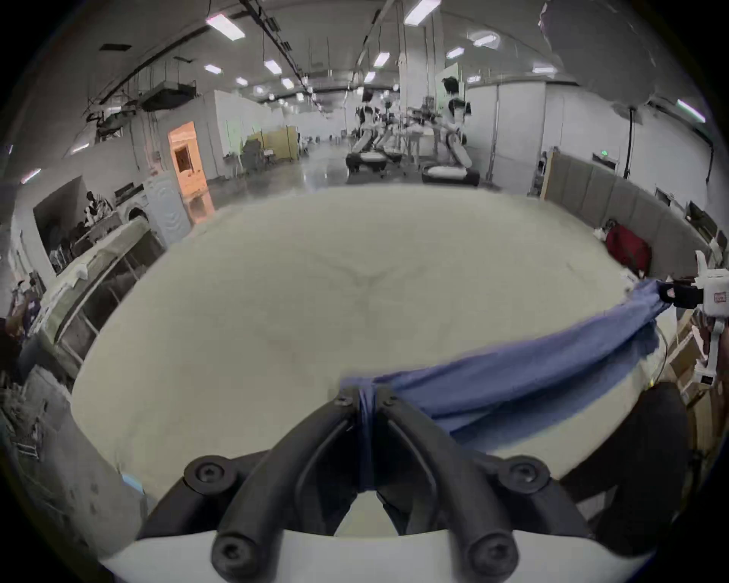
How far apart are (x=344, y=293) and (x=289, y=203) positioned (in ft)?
2.136

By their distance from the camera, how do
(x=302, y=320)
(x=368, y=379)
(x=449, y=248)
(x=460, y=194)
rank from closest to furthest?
(x=368, y=379)
(x=302, y=320)
(x=449, y=248)
(x=460, y=194)

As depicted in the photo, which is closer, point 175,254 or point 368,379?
point 368,379

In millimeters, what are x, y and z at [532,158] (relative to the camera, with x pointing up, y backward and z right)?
(1685, -1824, 2112)

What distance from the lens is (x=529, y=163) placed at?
190.8cm

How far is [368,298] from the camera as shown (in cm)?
35.6

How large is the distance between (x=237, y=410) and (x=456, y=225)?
665 mm

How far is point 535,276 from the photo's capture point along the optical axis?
38.9cm

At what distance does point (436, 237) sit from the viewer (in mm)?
525

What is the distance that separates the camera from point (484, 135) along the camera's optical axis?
257.6 cm

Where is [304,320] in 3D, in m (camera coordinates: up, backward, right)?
(-0.043, -0.325, -0.094)

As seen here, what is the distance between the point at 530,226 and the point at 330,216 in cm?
71.3

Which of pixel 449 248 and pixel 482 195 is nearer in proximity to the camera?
pixel 449 248

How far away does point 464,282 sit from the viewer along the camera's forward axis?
0.380 meters

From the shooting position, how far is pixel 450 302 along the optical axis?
34.1 centimetres

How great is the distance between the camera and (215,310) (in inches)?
13.73

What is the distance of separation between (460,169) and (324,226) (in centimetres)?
238.7

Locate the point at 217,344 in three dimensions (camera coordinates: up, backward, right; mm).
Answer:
(-83, -289, -238)

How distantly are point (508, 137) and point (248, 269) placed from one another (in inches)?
141.11

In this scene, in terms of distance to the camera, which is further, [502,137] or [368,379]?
[502,137]

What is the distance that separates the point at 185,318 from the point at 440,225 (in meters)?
0.681

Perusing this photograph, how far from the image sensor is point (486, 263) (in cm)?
42.7

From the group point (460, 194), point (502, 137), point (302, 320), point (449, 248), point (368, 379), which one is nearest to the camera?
point (368, 379)
